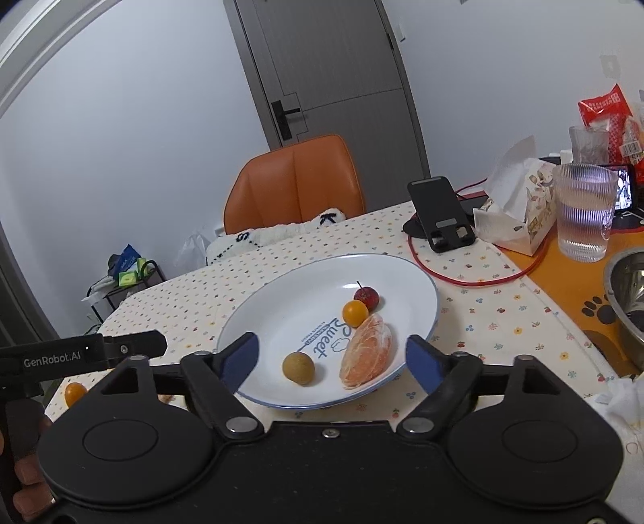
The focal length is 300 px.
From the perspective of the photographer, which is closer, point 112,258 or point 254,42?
point 254,42

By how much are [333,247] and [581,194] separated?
1.196ft

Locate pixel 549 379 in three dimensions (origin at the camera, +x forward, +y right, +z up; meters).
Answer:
(0.066, 0.063, -0.033)

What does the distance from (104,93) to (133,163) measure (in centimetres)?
56.8

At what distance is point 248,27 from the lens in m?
1.264

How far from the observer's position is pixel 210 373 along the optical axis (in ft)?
0.255

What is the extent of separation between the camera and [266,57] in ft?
4.486

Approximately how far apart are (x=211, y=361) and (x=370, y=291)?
0.218 meters

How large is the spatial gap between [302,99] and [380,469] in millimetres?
1760

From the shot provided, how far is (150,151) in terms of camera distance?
151.4cm

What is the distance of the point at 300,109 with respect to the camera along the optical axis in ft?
5.008

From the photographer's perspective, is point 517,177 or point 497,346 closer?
point 497,346

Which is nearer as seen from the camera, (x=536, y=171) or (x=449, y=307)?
(x=449, y=307)

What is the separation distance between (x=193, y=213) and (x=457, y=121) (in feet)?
5.167

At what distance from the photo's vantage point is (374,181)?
1.753 meters

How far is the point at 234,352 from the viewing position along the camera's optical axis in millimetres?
104

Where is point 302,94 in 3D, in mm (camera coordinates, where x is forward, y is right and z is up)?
(1489, -166, 959)

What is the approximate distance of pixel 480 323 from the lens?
0.789ft

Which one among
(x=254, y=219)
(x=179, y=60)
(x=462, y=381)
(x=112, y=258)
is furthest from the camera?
(x=112, y=258)

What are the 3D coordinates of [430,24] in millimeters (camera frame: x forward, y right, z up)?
(952, 438, 1066)

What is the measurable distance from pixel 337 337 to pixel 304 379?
0.202ft

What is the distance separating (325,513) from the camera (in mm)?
35

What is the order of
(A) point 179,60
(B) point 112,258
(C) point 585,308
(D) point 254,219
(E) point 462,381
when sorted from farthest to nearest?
(B) point 112,258, (A) point 179,60, (D) point 254,219, (C) point 585,308, (E) point 462,381
